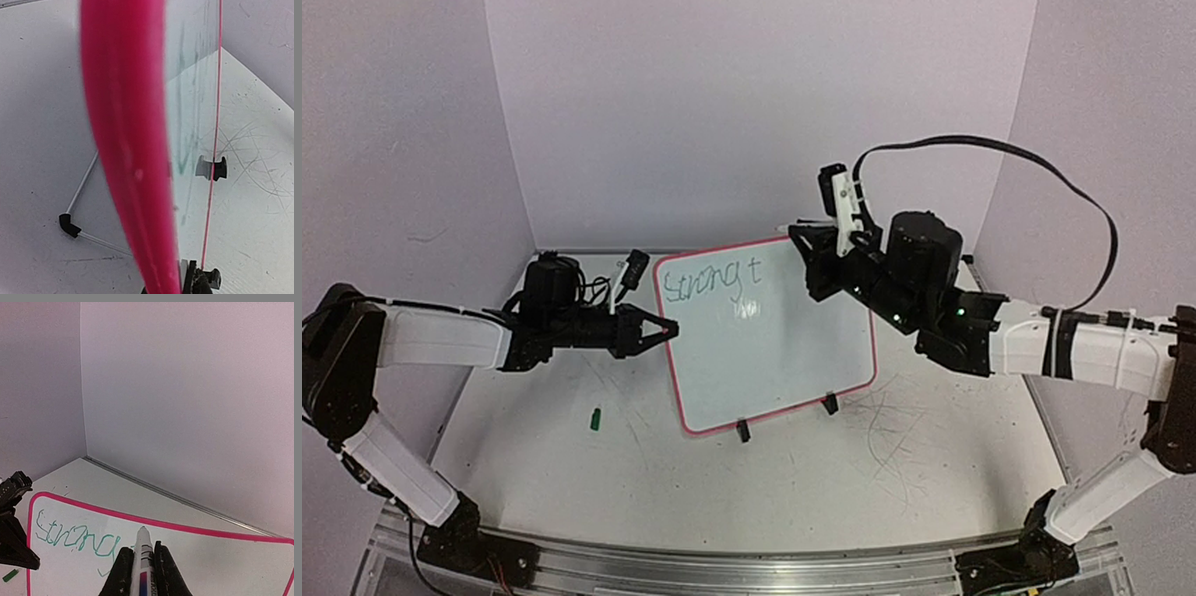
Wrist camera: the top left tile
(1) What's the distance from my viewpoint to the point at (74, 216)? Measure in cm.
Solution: 27.1 cm.
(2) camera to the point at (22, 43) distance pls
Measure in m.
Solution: 0.386 m.
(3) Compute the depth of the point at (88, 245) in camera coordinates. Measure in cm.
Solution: 25.8 cm.
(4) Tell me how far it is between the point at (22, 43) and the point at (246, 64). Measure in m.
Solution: 0.562 m.
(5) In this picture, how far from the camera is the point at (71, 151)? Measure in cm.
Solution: 31.3 cm.
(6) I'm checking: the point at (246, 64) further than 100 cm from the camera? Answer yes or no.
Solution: No.
